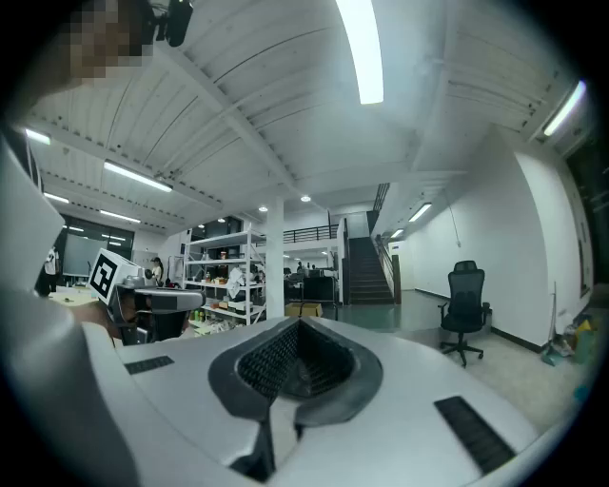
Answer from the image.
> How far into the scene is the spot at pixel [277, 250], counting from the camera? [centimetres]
~248.4 cm.
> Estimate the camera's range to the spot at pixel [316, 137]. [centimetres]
~157.6 cm.
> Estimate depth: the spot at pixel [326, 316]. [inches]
~110.4 in.
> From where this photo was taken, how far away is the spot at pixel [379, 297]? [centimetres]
~362.1 cm.
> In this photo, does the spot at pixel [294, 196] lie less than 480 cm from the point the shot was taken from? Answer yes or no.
Yes.
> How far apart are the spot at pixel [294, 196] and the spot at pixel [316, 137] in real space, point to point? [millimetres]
~1167 mm.
